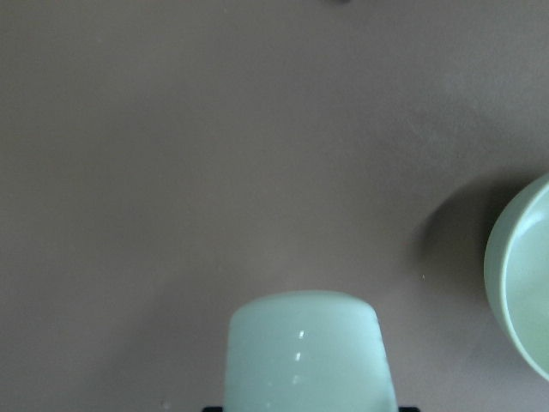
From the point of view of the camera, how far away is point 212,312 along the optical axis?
0.870 feet

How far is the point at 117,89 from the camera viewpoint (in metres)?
0.255

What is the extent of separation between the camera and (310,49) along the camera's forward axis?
25.4cm

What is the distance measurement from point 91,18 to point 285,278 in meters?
0.209

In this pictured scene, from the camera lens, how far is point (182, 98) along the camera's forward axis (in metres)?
0.256

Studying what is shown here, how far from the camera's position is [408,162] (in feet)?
0.855

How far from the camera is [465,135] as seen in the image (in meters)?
0.260

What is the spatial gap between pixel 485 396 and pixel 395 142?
18.5cm

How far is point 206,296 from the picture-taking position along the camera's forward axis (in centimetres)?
26.5

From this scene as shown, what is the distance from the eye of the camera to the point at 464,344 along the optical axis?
0.269 m

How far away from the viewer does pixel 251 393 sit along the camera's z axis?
0.119 metres

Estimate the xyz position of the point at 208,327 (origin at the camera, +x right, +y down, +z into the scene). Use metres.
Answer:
(-0.045, 0.082, 0.266)

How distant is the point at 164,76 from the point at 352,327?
19.6cm

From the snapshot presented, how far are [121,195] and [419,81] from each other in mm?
207

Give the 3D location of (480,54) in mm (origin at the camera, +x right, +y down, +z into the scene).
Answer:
(133, -97, 256)

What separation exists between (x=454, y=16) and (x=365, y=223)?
144 millimetres

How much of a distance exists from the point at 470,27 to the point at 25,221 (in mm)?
315

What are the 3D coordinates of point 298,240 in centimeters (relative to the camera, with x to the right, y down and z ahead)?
(1.5, 2.4, 26.3)
